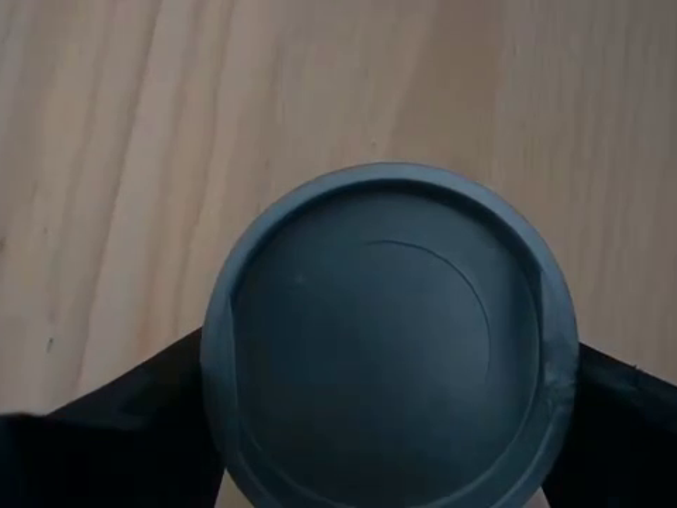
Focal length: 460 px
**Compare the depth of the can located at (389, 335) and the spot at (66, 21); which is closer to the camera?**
the can located at (389, 335)

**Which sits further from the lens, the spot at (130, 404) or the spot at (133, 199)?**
the spot at (133, 199)

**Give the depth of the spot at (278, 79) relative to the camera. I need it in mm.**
approximately 320 mm

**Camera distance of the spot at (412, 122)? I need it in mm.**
approximately 320 mm

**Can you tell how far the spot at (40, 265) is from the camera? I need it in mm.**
approximately 296 mm

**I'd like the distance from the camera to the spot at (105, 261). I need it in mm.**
approximately 299 mm

